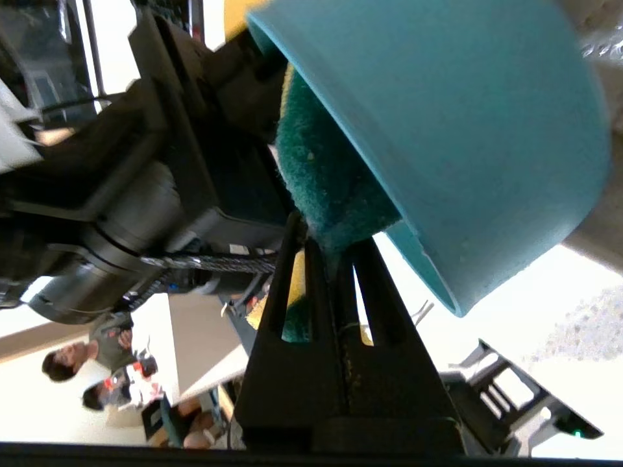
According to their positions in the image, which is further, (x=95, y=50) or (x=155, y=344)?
(x=155, y=344)

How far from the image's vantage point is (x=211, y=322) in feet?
5.530

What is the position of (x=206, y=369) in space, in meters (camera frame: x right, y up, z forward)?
(-0.440, -0.570, 1.727)

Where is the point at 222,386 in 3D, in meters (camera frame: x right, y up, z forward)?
(-0.408, -0.697, 1.884)

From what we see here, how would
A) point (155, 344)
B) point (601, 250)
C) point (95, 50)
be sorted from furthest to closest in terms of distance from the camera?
point (155, 344)
point (95, 50)
point (601, 250)

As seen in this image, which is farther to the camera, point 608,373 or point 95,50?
point 95,50

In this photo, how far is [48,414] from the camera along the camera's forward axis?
3.288 meters

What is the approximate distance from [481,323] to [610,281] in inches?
3.82

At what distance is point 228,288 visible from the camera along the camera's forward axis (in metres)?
0.579

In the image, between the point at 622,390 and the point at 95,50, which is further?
the point at 95,50

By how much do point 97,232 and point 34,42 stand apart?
1101 millimetres

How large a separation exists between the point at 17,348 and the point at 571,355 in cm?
393.0

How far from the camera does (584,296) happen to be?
250mm

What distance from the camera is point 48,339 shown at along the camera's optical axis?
3292mm

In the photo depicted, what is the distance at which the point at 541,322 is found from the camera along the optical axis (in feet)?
0.906

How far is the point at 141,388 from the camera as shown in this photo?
165.2cm

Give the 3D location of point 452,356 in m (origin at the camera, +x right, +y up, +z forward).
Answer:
(0.377, -0.330, 1.145)

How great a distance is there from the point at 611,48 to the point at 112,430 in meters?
4.289

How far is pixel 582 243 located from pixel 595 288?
1.04 inches

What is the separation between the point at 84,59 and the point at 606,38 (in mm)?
1171

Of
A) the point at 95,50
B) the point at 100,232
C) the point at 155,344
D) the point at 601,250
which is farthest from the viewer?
the point at 155,344

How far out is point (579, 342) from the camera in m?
0.260

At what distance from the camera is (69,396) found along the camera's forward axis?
3.361 meters
